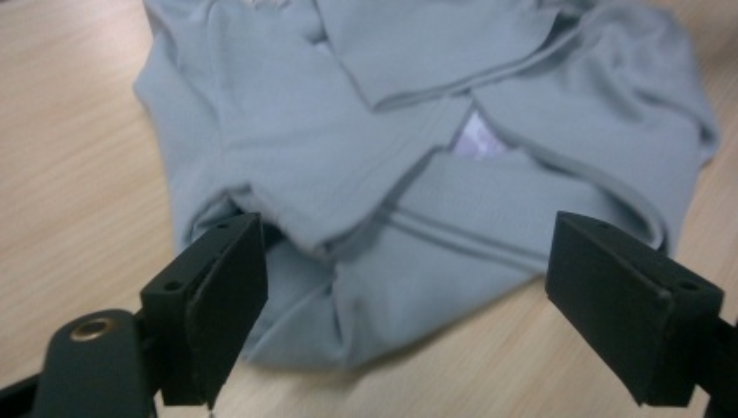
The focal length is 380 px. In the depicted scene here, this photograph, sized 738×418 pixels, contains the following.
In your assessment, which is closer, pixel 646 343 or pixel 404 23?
pixel 646 343

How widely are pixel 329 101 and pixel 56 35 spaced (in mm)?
228

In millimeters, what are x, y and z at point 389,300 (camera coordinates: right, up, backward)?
(7, -32, -131)

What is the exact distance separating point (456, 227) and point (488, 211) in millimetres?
14

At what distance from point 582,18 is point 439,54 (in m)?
0.096

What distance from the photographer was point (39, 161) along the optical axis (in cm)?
19.7

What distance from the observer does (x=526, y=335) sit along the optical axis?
0.136m

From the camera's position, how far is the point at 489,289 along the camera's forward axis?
139 millimetres

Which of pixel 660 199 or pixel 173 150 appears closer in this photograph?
pixel 660 199

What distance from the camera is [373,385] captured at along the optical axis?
128mm

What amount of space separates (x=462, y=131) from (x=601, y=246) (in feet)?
0.456

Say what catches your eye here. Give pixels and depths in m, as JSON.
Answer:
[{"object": "shirt", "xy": [418, 175], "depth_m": 0.154}]

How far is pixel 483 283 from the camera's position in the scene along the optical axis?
13.8 cm

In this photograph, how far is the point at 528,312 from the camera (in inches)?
5.56

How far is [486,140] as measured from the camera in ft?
0.647

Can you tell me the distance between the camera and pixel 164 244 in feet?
0.539

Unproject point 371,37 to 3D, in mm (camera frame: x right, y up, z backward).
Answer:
(1, 115, -252)

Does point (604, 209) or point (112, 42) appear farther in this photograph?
point (112, 42)
